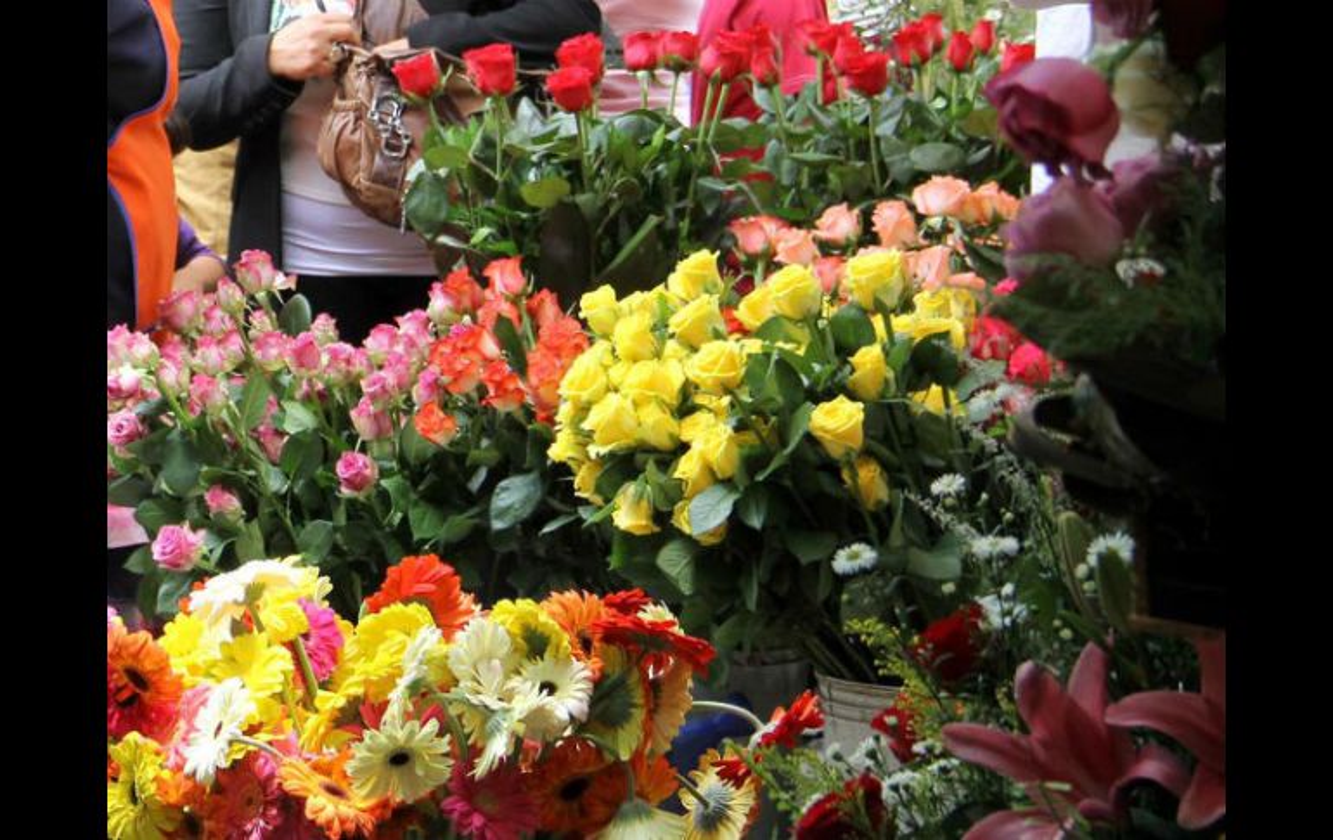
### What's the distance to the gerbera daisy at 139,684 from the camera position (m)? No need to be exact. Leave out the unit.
2.4

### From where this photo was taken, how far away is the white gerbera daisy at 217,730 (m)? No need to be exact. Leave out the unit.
2.3

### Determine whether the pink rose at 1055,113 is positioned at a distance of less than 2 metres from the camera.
yep

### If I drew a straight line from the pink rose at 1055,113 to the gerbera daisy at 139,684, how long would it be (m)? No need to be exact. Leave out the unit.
1.0

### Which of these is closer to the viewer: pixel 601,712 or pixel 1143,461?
pixel 1143,461

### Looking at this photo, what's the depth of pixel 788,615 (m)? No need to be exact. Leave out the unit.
3.0

